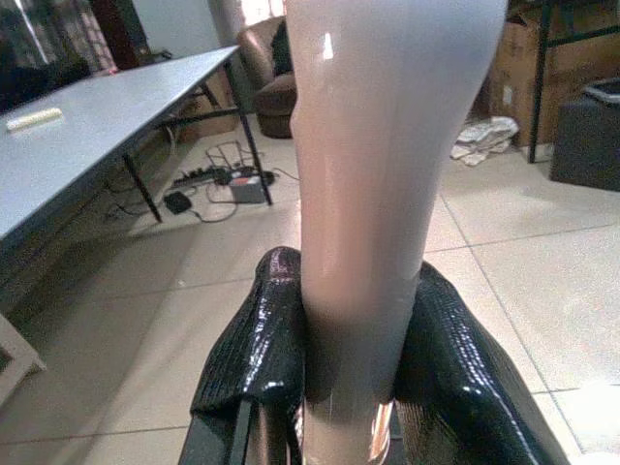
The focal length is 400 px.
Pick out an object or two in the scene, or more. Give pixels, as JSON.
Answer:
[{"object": "broom handle", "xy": [373, 193]}]

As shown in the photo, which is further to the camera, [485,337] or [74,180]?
[74,180]

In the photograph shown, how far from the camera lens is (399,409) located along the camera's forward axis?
0.224 ft

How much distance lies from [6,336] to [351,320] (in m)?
1.215

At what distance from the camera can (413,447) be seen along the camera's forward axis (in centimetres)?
6.3

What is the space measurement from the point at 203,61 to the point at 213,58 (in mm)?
34

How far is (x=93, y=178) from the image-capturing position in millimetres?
532

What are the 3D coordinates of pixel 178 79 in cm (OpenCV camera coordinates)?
(-33.0, -38.4, 96.4)

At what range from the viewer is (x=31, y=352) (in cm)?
103.7

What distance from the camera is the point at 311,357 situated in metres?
0.074

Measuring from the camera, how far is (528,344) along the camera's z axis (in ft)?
2.840

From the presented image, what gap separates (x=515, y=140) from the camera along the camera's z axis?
149.3 cm

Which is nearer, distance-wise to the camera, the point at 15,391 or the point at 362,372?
the point at 362,372

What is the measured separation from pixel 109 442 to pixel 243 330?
1023 mm

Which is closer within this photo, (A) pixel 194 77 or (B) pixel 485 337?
(B) pixel 485 337

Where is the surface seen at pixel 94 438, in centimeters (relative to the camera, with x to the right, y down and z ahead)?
(-49.3, 46.1, 88.4)

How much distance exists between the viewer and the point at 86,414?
93.9 cm

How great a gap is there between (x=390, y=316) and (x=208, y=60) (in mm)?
1255
